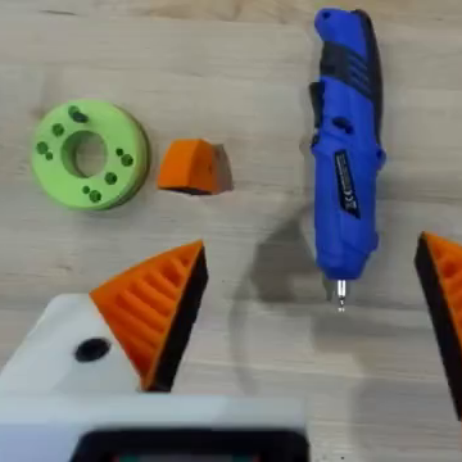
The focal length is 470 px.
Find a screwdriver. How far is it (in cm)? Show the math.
Location: (344, 135)
Opposite edges: (313, 158), (384, 156)
Size in pixels = sqrt((384 - 313)**2 + (158 - 156)**2) = 71 px
Physical size ~ 5.4 cm
Distance = focal length * physical size / size in pixels = 470 * 5.4 / 71 = 35.7 cm
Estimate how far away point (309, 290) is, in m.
0.39
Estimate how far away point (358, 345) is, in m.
0.39
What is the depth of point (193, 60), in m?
0.39
